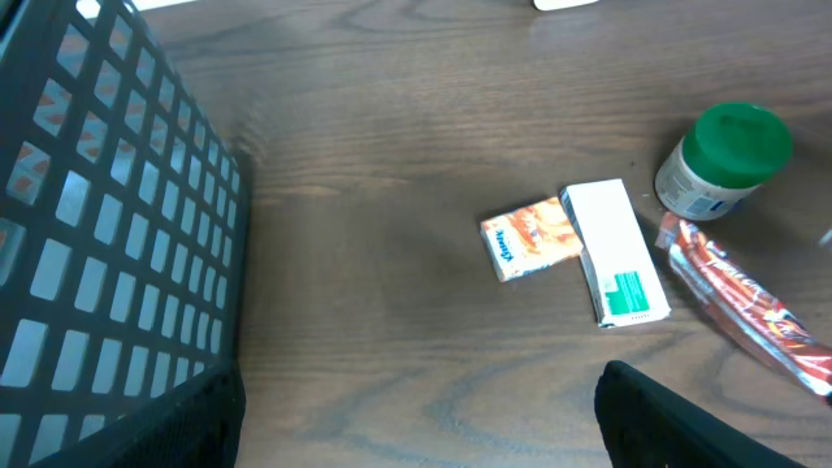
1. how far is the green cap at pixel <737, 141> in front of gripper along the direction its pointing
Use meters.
0.243 meters
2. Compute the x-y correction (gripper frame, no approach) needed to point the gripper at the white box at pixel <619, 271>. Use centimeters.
16.5 centimeters to the right, then 10.7 centimeters down
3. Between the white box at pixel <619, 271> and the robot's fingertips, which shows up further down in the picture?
The robot's fingertips
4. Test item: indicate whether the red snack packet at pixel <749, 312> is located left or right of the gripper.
Right
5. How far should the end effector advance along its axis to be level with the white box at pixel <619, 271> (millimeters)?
227 millimeters
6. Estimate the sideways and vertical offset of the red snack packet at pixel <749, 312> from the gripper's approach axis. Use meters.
0.245 meters to the right, then 0.116 meters down
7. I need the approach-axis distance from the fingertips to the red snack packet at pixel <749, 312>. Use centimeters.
18.2 centimeters
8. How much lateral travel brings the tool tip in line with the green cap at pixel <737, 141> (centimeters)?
24.0 centimeters to the right
